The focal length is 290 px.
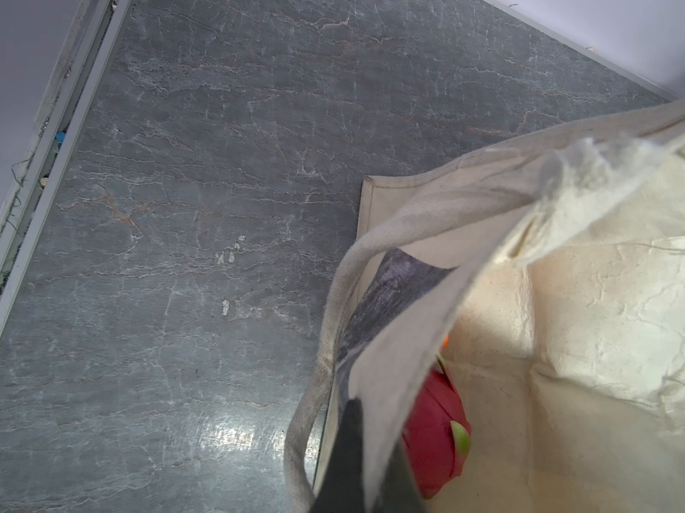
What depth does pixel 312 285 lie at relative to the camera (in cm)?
31.9

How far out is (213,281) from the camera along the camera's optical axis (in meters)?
0.302

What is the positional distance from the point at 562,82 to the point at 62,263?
2.177 feet

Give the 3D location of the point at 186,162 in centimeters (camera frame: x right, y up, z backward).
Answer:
(-15.9, 9.2, -30.9)

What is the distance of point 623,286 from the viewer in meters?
0.213

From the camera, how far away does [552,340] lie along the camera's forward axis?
10.42 inches

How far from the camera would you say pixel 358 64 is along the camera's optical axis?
35.7 centimetres

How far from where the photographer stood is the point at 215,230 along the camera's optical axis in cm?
30.7

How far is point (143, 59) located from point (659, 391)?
1.841 feet

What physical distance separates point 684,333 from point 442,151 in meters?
0.278

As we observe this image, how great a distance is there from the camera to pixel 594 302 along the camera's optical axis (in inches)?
9.16

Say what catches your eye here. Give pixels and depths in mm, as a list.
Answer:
- pink dragon fruit (429, 439): 228 mm

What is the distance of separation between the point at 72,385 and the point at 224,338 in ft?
0.418

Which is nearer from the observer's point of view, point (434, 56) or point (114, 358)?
point (114, 358)

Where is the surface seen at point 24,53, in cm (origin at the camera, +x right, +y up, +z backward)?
(-30.1, 18.0, -29.2)

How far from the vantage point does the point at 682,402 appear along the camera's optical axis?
0.211 metres

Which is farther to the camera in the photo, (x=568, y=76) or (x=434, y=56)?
(x=568, y=76)

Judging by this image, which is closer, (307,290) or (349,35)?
(307,290)
